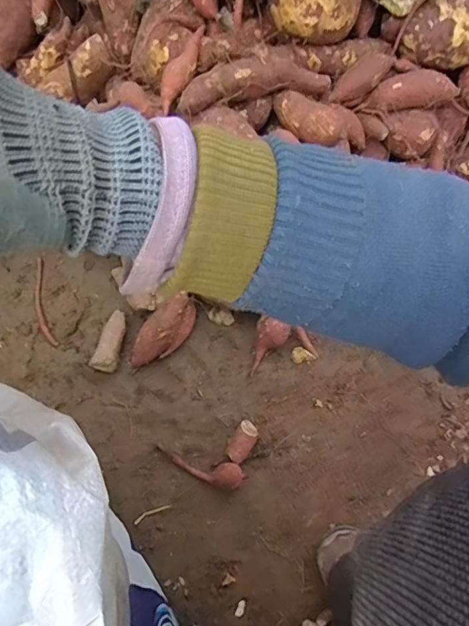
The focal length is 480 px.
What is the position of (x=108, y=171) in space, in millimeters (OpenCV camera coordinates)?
(-40, -45, 151)

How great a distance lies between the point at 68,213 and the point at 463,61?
1.890ft

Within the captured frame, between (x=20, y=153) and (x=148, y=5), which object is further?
(x=148, y=5)

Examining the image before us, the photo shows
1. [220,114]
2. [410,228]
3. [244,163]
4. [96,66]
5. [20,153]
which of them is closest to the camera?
[20,153]

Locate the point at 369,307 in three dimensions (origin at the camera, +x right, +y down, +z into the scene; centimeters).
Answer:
(5.7, -0.2, 20.2)

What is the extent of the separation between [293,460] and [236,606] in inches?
6.44

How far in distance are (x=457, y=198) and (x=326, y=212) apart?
6.3 cm

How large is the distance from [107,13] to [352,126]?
1.041 ft

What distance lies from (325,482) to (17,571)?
17.91 inches

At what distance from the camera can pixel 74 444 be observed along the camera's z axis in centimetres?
20.9

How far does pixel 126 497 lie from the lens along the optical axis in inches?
21.76

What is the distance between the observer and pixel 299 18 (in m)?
0.493

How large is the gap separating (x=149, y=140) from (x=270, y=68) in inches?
16.20

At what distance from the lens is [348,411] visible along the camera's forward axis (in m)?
0.595

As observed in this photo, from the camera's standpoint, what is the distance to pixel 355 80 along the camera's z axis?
54.0 cm

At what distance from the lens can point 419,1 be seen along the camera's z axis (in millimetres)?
529

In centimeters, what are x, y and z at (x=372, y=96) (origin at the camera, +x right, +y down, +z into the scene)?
(16.0, -25.0, 55.2)

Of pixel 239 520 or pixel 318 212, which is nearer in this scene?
pixel 318 212

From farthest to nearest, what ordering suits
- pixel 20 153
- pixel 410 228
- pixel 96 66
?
pixel 96 66
pixel 410 228
pixel 20 153

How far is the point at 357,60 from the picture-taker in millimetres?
551

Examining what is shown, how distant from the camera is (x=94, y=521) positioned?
18.1 centimetres

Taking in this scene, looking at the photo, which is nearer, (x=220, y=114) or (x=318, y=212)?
(x=318, y=212)

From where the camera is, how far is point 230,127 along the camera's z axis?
48.0 centimetres
